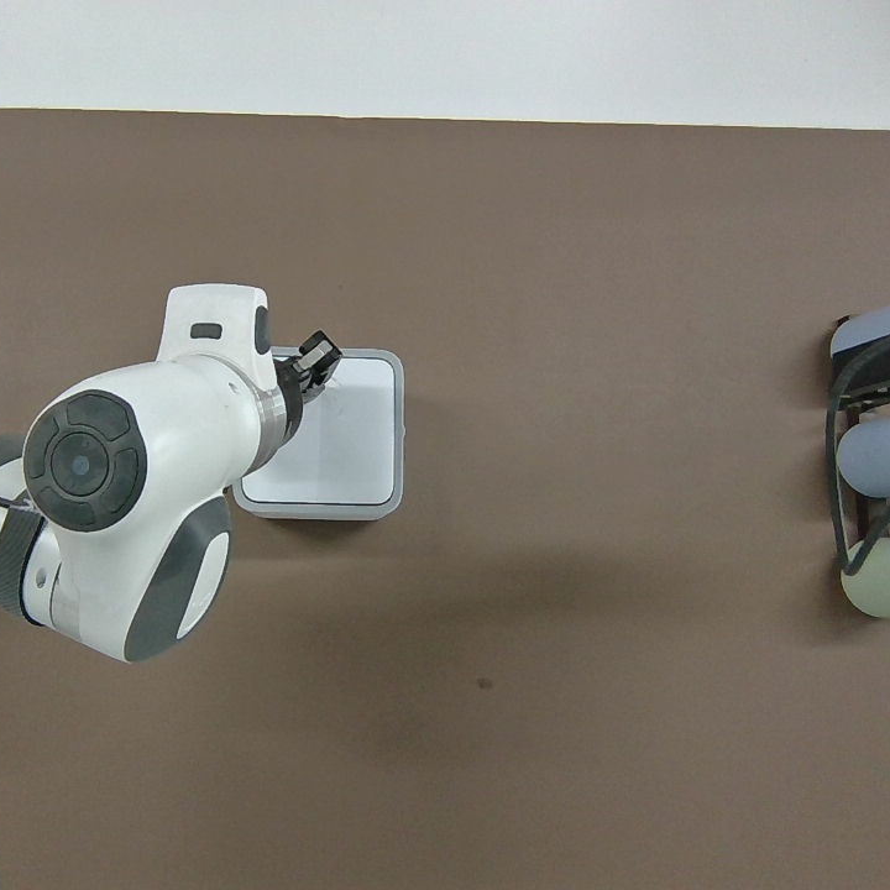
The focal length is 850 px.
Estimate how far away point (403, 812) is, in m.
0.830
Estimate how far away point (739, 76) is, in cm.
94.6
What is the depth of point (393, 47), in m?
0.946
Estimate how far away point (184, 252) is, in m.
0.905
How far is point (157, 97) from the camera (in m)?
0.933
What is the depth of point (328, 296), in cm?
90.2
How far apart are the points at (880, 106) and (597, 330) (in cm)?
41.6
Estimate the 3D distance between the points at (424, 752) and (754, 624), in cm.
35.8
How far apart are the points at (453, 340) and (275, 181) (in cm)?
26.2
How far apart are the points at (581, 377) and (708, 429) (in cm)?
14.3
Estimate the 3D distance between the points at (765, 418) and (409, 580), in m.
0.412
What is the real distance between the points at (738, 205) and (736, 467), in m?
0.288
